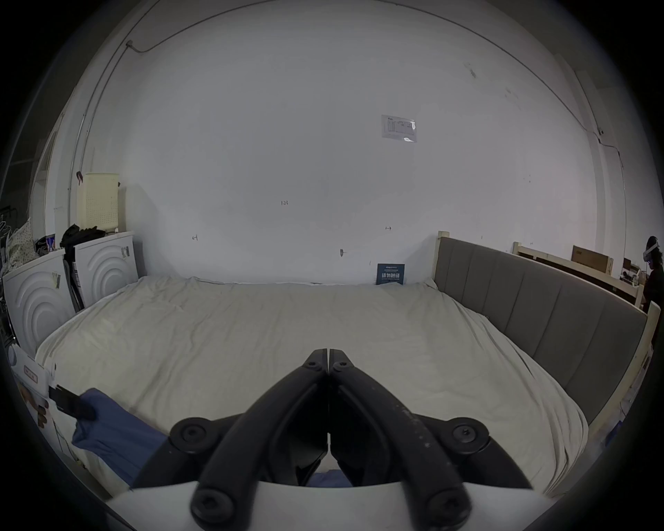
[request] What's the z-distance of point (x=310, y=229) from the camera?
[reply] 1108 mm
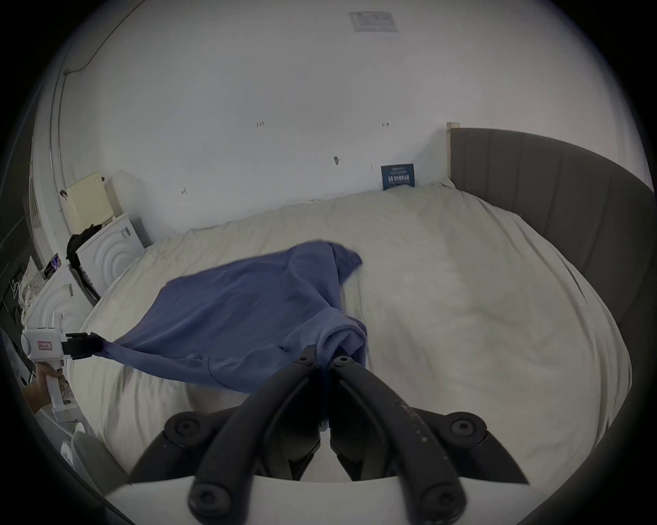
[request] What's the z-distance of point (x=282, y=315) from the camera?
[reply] 314 mm
